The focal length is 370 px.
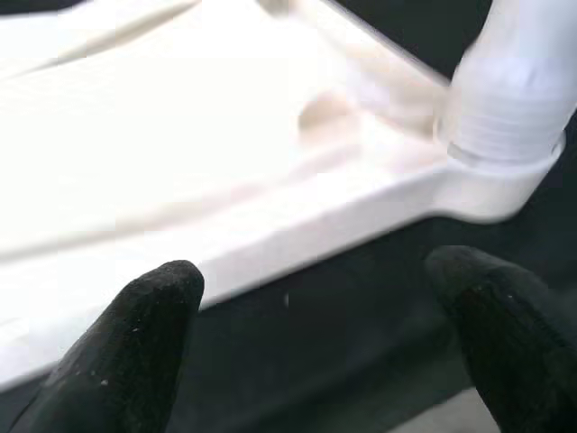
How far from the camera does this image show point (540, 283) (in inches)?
2.78

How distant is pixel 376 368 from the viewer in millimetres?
165

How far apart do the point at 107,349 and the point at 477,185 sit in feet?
0.608

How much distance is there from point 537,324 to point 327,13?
28.0 cm

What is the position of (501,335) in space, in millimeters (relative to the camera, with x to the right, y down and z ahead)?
(40, 23, 71)

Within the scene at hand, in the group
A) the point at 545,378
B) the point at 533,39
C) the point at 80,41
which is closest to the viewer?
the point at 545,378

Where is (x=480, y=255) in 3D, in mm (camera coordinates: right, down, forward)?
(43, 9, 85)

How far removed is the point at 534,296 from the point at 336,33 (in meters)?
0.248

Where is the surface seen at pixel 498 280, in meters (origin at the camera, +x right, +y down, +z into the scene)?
(0.041, 0.012, 0.073)

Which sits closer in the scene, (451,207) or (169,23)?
(451,207)

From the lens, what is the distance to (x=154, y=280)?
8.0cm

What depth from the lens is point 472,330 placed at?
8.0 centimetres

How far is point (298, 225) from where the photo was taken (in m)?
0.170

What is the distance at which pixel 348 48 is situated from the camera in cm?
25.2

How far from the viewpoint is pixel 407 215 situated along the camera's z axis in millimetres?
203

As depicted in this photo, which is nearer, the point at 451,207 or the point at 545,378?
the point at 545,378

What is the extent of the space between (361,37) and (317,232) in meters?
0.160

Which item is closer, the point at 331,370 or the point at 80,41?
the point at 331,370

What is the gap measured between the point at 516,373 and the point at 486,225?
0.517 ft

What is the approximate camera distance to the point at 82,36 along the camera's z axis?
0.911 feet

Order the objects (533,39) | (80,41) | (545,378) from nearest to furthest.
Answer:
(545,378) < (533,39) < (80,41)

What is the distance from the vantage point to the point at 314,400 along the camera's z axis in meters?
0.158

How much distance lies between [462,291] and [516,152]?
124 millimetres
